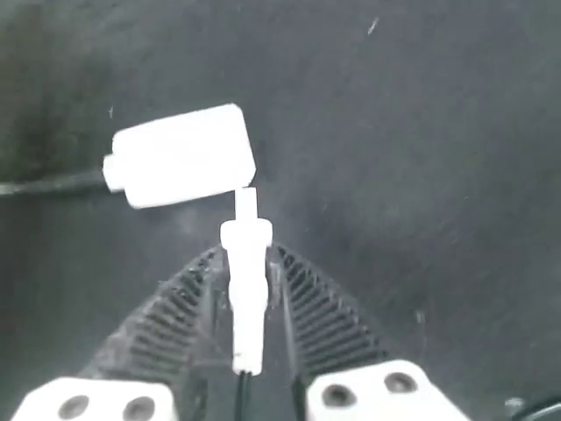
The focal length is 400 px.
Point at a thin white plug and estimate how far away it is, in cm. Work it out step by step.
Location: (245, 294)
Endpoints: (246, 188), (246, 372)
Size in pixels = 372 - 188 = 184 px
True size: about 5.5 cm
Distance from the camera = focal length * true size / size in pixels = 400 * 5.5 / 184 = 12.0 cm
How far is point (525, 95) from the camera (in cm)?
16.6
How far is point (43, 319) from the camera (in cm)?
17.3
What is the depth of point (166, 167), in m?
0.15
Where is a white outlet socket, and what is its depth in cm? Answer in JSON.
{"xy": [181, 159], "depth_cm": 14.6}
